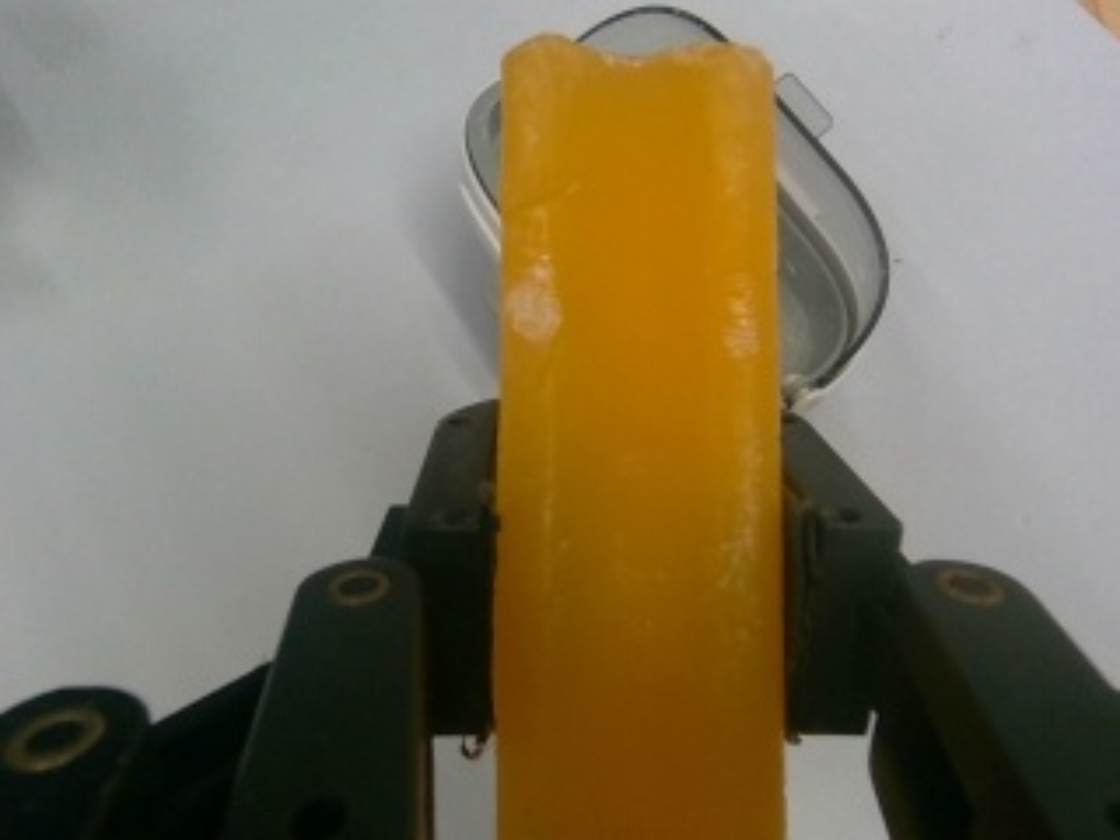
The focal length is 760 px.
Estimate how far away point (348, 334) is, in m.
0.251
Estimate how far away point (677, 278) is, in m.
0.083
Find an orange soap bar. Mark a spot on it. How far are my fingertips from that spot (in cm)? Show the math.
Where the fingertips would meet: pixel (611, 463), depth: about 11.2 cm
Orange soap bar: pixel (638, 666), depth: about 7.9 cm
Ahead = object depth - fingertip depth = 7.9 - 11.2 = -3.3 cm
Right of the fingertips: about 0.0 cm
Down from the fingertips: about 1.9 cm
Total distance = sqrt(ahead^2 + right^2 + down^2) = sqrt((-3.3)^2 + 0.0^2 + 1.9^2) = 3.8 cm
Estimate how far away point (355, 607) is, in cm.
6.8
